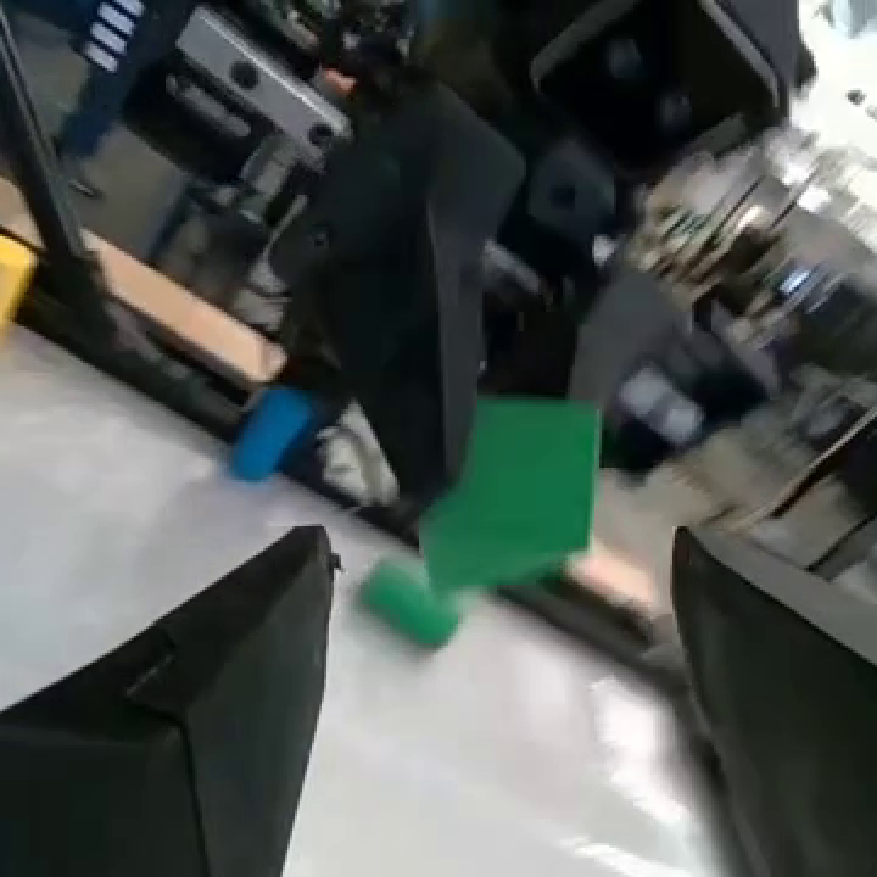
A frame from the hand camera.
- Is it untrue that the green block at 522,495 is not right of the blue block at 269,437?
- Yes
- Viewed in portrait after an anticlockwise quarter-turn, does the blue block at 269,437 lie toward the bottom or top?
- Bottom
